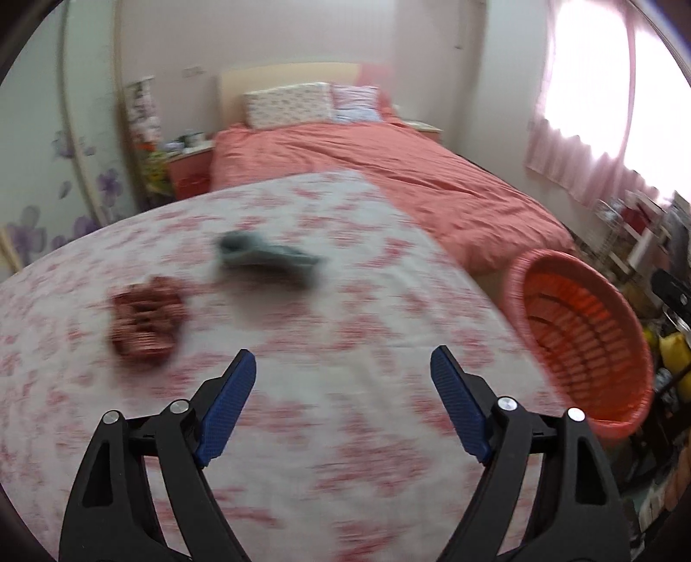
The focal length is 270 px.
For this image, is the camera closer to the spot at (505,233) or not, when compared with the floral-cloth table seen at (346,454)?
nope
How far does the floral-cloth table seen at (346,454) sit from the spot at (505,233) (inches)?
approximately 34.5 in
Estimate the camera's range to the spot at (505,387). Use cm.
approximately 16.3 cm
